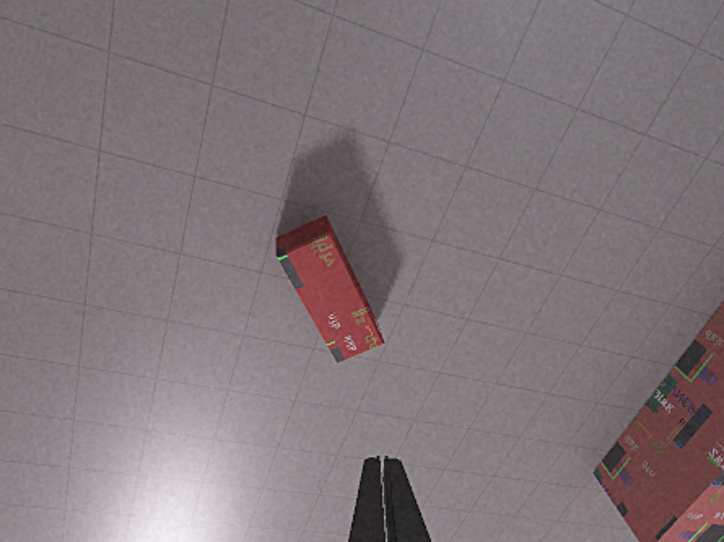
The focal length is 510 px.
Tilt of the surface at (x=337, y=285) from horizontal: 0 deg
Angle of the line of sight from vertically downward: 29 deg
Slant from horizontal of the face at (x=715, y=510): 0 deg
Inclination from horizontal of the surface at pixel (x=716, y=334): 90 deg
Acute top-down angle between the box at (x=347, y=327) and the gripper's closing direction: 66 deg
